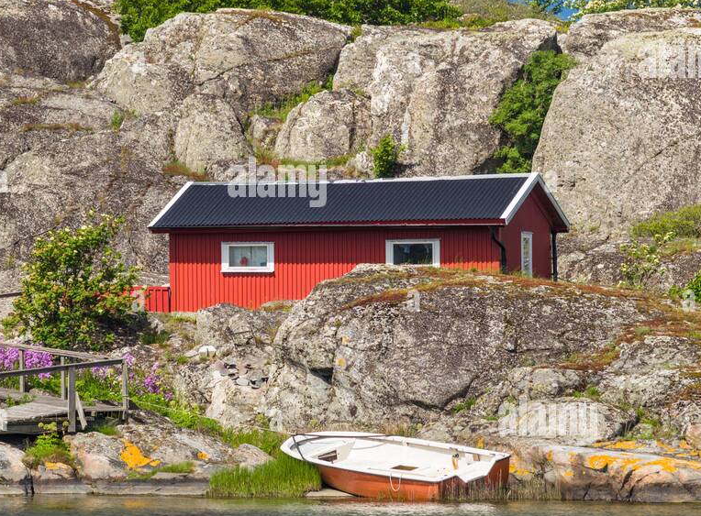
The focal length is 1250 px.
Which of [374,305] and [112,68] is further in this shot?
[112,68]

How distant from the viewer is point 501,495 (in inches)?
1118

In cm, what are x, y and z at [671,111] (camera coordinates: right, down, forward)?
(1341, -616, 5296)

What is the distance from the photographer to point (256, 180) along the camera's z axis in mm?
51605

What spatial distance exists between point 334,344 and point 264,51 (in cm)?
3099

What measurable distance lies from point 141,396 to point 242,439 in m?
4.52

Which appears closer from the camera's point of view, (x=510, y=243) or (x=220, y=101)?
(x=510, y=243)

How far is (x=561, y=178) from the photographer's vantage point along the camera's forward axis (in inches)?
2103

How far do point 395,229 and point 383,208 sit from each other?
0.89m

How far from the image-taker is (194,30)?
63.7 metres

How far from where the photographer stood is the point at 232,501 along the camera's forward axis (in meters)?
28.9

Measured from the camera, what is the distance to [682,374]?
31594 mm

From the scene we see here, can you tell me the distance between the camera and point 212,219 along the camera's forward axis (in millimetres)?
42805

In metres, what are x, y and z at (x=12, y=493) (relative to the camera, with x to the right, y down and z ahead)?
(-7.82, 5.46, 28.60)

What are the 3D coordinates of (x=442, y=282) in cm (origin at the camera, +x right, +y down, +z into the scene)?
(258, 69, 3521)

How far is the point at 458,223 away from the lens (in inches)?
1590

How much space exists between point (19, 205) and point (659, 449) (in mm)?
30668

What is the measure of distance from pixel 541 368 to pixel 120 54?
36688mm

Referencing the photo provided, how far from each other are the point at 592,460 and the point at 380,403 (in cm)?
667

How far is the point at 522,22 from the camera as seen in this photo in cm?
6022

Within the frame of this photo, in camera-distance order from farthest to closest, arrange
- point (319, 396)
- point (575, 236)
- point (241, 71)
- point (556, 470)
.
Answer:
point (241, 71) > point (575, 236) > point (319, 396) > point (556, 470)

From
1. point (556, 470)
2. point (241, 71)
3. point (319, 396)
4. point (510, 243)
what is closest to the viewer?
point (556, 470)
